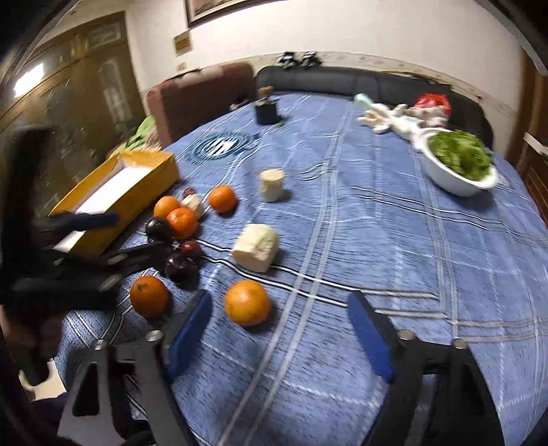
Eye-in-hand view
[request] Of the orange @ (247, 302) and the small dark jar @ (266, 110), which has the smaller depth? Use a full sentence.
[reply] In the depth comparison of the orange @ (247, 302) and the small dark jar @ (266, 110), the closer one is the orange.
